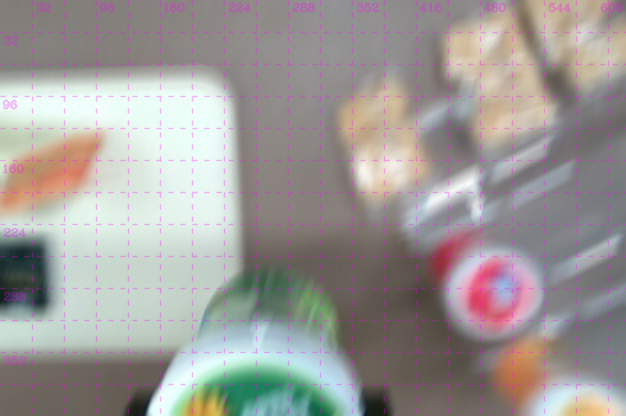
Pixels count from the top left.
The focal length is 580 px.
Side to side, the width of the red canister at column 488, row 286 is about 6 cm.
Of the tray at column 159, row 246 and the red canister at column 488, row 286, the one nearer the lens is the red canister.
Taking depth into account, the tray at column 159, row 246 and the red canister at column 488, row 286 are 32 cm apart.
